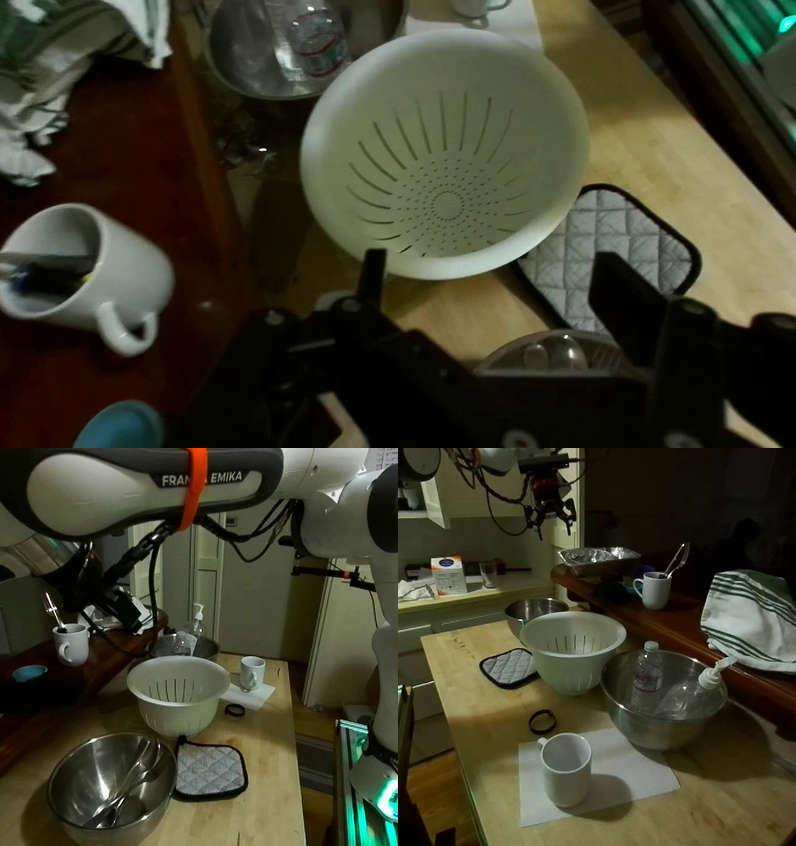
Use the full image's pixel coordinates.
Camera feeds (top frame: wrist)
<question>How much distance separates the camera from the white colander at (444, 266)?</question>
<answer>37.4 centimetres</answer>
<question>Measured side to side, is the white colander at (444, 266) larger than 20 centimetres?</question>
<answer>yes</answer>
